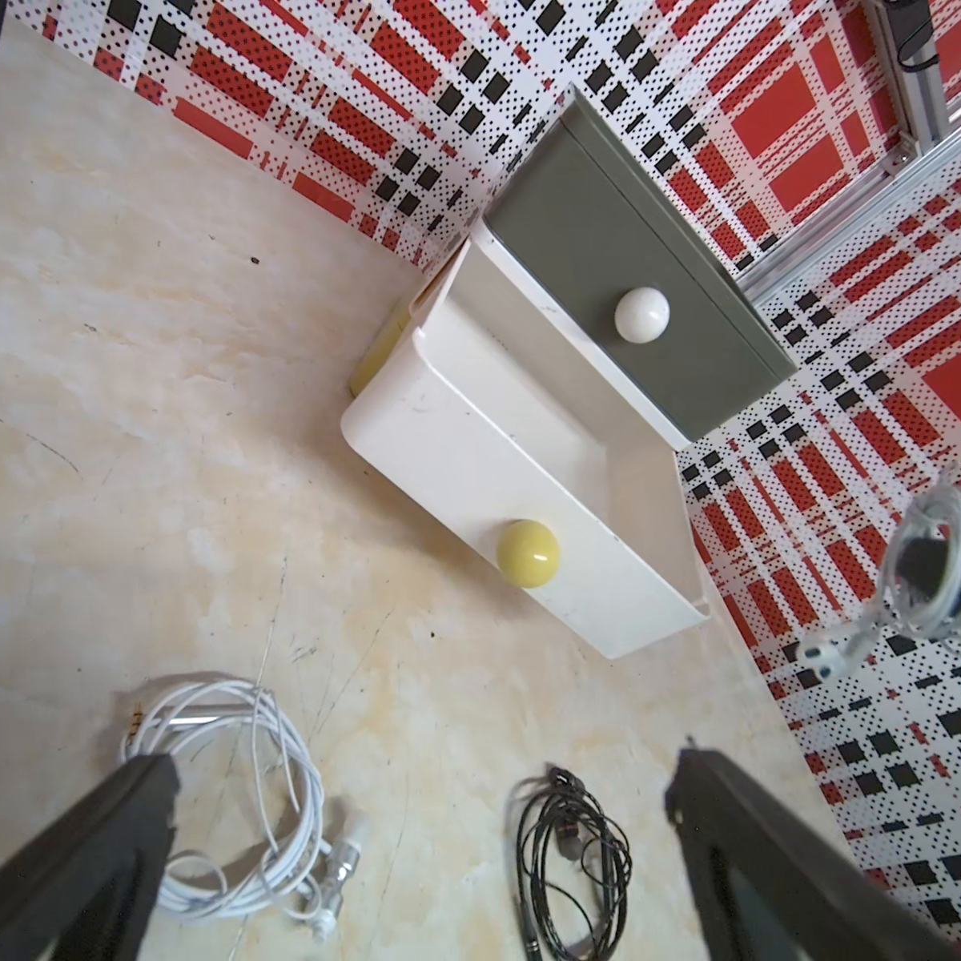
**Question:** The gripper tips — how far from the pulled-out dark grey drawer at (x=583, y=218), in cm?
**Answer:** 28.2 centimeters

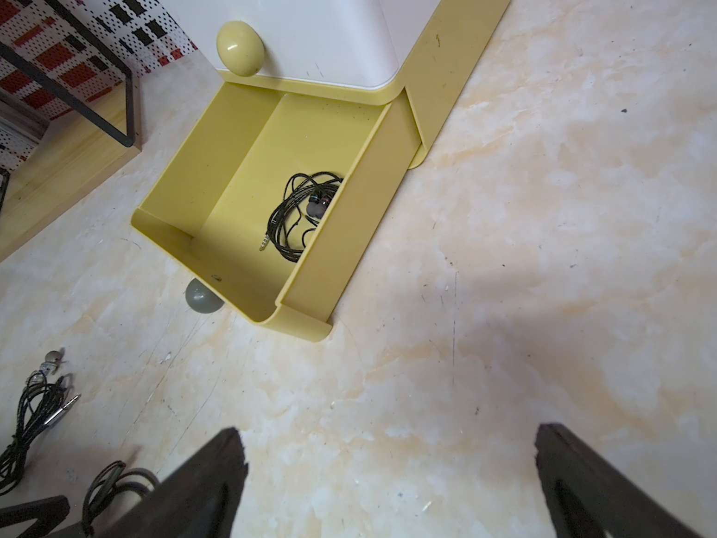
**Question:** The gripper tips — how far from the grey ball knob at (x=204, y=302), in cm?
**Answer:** 20.7 centimeters

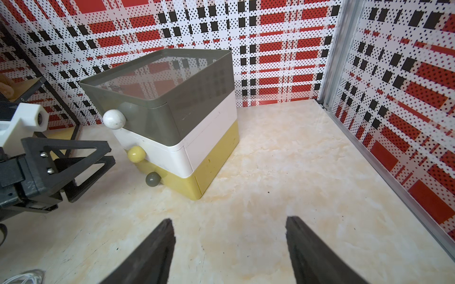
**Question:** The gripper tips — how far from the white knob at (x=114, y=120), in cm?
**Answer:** 23.1 centimeters

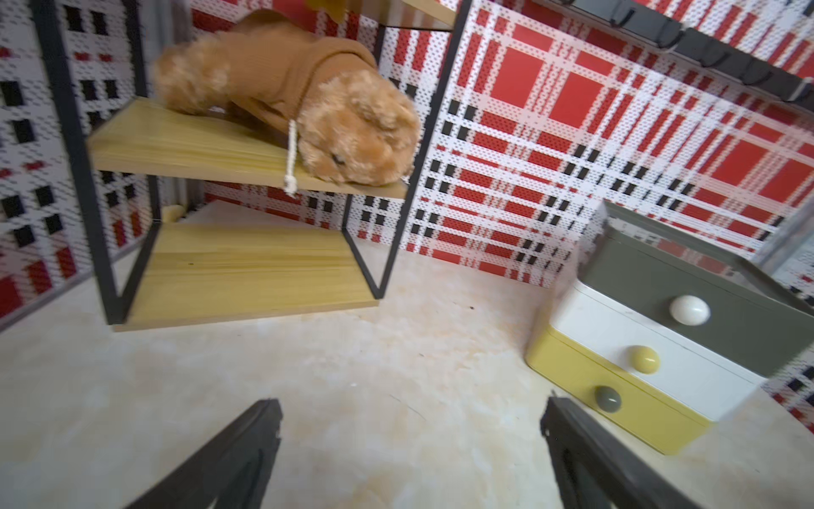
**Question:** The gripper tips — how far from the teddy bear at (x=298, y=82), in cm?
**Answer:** 27.6 centimeters

